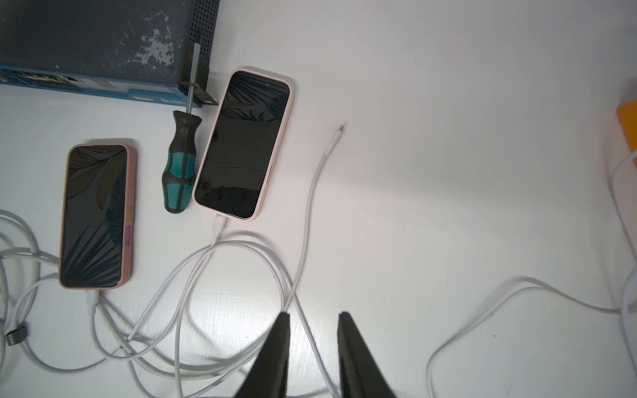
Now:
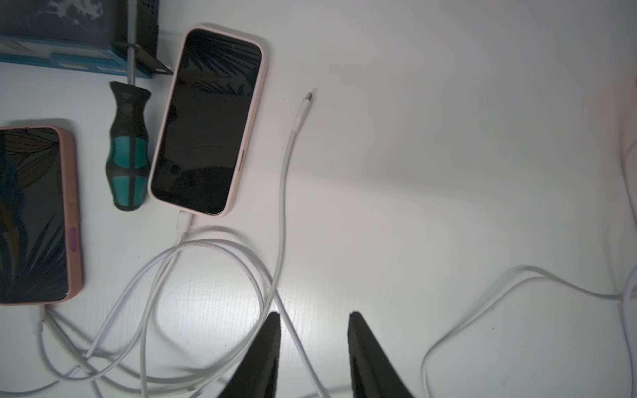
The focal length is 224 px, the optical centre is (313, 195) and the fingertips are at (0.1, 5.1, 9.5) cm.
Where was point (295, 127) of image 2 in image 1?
[327, 151]
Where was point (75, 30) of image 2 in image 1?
[152, 73]
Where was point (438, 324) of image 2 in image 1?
[441, 328]
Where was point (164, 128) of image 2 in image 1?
[208, 147]
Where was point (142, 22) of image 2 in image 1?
[200, 66]
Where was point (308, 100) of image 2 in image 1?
[340, 131]
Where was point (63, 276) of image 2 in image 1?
[117, 267]
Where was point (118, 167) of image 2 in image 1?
[172, 176]
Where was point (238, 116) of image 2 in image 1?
[267, 139]
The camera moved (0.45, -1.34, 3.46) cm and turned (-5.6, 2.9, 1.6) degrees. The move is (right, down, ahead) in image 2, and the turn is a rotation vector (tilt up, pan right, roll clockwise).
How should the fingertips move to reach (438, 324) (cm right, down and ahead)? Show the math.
Same point in image 1: (441, 328)
Lens distortion: small
Corrected for the turn = (441, 328) rotated by (5.6, -2.9, -1.6) degrees = (424, 294)
Disparity in y = 294 - 324 = -30 px
Pixels from centre = 294 - 195 = 99 px
Depth = (focal length · move down - pixels from centre · move ahead) / disparity = (224 · (-1.34) - 99 · 3.46) / (-30) = (-300.16 - 342.54) / (-30) = -642.7 / (-30) = 21.4 cm
Right of the camera ≈ 12.0 cm
Down from the camera ≈ 11.6 cm
Offset = (right, down, depth) - fingertips = (12.0, 11.6, 21.4) - (0.1, 5.1, 9.5) = (11.9, 6.5, 11.9) cm
Between the fingers? no
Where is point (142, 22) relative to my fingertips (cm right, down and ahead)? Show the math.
Same point in image 1: (200, 66)
Lens distortion: small
Corrected for the turn = (200, 66) rotated by (5.6, -2.9, -1.6) degrees = (173, 34)
Disparity in x = 173 - 142 = 31 px
Pixels from centre = 173 - 313 = -140 px
Depth = (focal length · move right - pixels from centre · move ahead) / disparity = (224 · 0.45 - (-140) · 3.46) / 31 = (100.8 - (-484.4)) / 31 = 585.2 / 31 = 18.9 cm
Right of the camera ≈ -14.5 cm
Down from the camera ≈ -13.7 cm
Offset = (right, down, depth) - fingertips = (-14.5, -13.7, 18.9) - (0.1, 5.1, 9.5) = (-14.6, -18.8, 9.4) cm
Between the fingers? no
